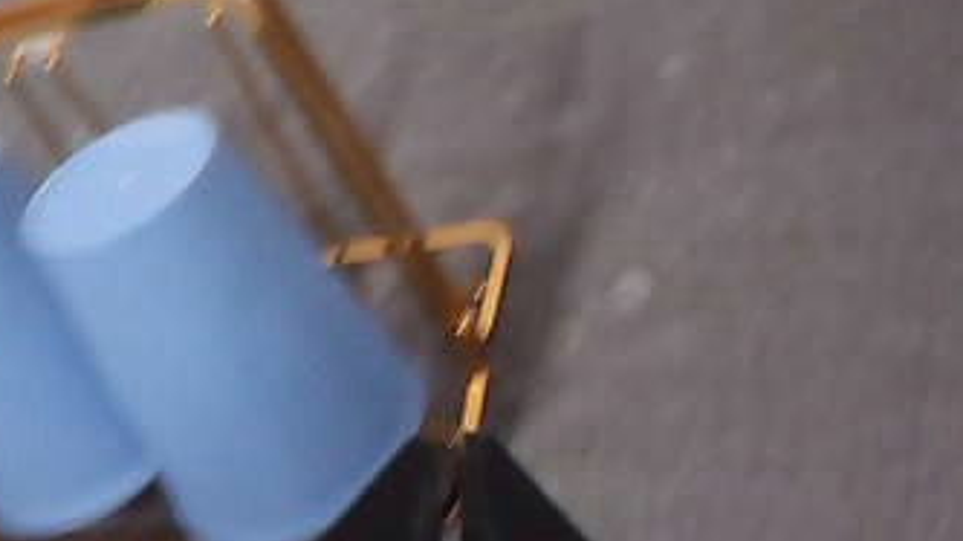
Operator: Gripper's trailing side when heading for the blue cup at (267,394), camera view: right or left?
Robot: right
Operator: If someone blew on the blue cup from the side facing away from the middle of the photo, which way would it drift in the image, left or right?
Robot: right
